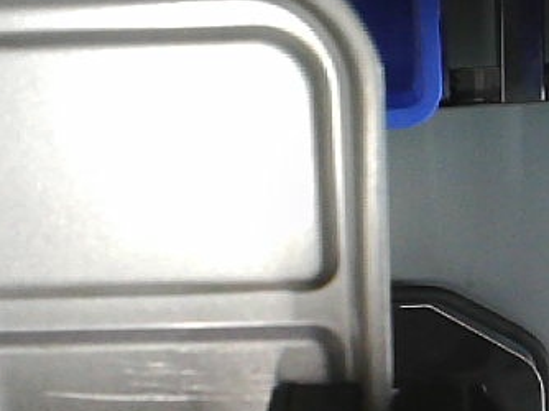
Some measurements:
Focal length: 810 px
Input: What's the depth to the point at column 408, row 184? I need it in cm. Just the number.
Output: 101.4
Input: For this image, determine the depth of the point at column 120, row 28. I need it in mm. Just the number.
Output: 121
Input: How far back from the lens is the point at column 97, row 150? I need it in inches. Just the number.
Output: 4.9
